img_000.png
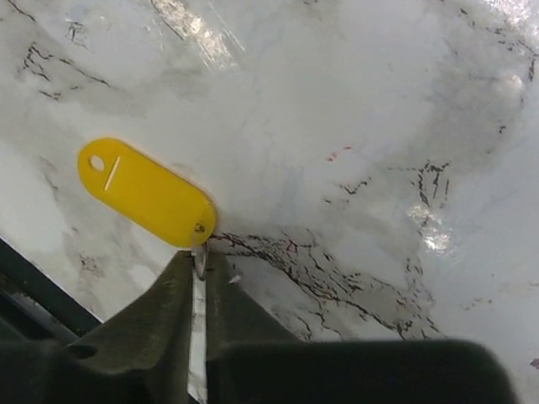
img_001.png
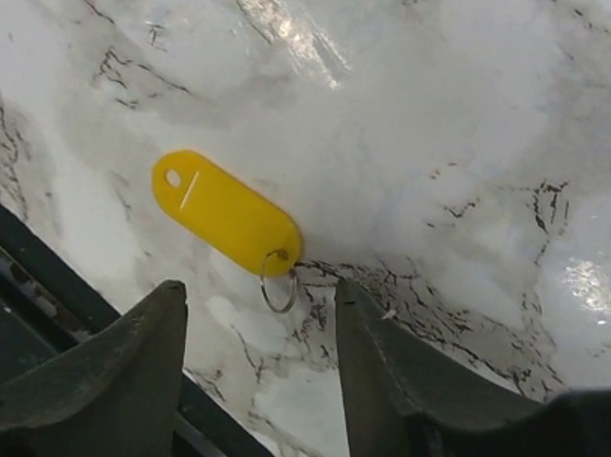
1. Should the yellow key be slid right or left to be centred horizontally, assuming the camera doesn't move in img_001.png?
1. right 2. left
1.
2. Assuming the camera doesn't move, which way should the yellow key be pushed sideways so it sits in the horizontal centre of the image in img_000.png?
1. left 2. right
2.
